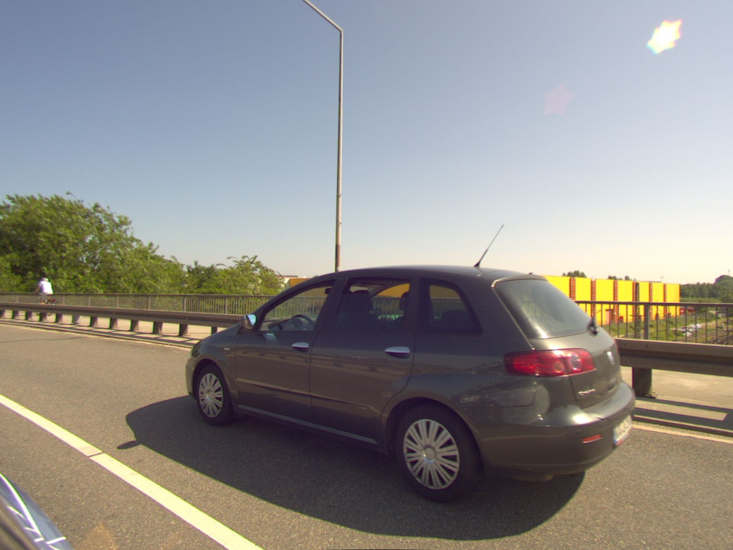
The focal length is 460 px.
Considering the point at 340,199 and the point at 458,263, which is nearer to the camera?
the point at 458,263

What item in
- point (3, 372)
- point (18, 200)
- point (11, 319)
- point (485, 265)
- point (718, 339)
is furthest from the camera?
point (18, 200)

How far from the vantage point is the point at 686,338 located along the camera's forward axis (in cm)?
214

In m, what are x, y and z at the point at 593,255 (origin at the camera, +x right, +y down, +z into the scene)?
(1.41, -0.12, 2.78)

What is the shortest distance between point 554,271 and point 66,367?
872cm

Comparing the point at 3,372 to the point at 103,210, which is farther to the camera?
the point at 103,210

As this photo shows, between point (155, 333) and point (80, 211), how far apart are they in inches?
1107

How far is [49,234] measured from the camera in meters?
37.3

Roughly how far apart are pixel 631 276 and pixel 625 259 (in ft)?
0.64

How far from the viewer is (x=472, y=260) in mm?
3069

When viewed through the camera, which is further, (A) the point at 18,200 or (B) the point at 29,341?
(A) the point at 18,200

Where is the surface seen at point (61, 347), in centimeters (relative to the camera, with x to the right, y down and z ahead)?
(-732, 170, 1127)

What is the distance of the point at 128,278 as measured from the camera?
114 feet

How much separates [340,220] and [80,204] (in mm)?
30905

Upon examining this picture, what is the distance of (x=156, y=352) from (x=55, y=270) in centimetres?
2805

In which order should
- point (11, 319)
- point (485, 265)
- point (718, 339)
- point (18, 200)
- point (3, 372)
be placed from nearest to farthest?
point (718, 339), point (485, 265), point (3, 372), point (11, 319), point (18, 200)

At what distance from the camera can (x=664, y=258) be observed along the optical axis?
8.85 ft

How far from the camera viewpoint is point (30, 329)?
16.1m

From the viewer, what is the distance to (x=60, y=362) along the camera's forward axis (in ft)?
29.6

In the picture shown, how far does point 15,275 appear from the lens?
116ft

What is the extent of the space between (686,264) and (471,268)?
1254mm

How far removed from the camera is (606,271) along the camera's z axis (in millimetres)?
2572

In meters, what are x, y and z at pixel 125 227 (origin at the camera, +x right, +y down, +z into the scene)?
(-19.12, -3.71, 37.09)
